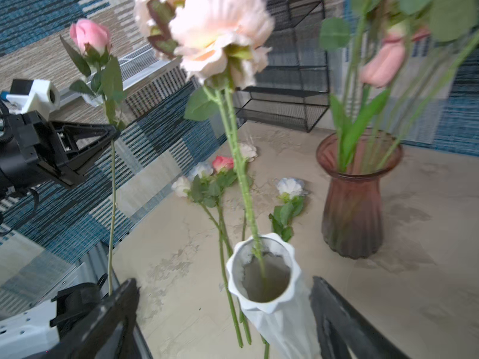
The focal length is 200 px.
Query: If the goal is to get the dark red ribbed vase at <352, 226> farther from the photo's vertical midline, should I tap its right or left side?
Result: left
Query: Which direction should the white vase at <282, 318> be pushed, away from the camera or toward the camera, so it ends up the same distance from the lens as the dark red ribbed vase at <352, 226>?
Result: away from the camera
